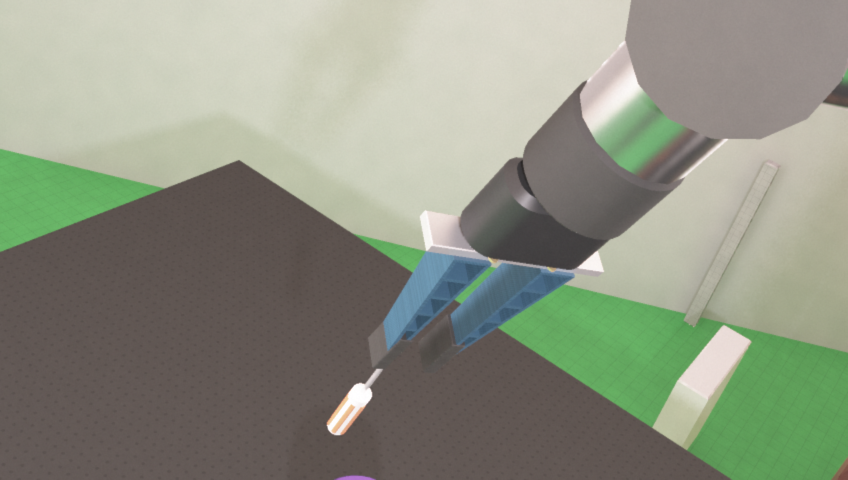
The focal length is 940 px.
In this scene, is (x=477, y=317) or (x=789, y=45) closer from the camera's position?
(x=789, y=45)

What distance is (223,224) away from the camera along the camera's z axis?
1.25 m

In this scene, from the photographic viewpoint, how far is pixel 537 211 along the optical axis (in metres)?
0.40

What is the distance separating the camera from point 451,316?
526mm

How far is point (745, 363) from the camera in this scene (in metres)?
2.91

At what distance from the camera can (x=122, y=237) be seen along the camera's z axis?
1.17 meters

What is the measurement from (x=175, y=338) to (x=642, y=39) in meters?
0.83

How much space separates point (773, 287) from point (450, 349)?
269.5 centimetres

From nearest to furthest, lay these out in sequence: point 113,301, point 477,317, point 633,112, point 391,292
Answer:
point 633,112 → point 477,317 → point 113,301 → point 391,292

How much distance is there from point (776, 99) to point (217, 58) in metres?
2.51

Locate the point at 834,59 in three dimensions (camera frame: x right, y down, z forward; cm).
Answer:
(13.0, -5.7, 29.6)

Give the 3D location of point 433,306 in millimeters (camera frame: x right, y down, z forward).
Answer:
(5, 34, 482)

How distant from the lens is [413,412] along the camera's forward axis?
1045 mm

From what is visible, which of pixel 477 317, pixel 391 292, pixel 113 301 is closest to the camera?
pixel 477 317

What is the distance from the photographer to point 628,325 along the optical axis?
292.7cm

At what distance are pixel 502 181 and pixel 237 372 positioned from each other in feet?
2.26

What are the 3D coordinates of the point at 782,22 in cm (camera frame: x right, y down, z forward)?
(11.5, -7.0, 29.9)

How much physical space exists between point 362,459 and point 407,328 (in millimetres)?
517

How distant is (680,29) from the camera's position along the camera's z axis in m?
0.32

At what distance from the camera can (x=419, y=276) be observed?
1.552 ft

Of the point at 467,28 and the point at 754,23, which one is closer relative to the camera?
the point at 754,23

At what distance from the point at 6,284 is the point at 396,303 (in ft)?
2.35

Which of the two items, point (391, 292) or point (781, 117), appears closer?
point (781, 117)
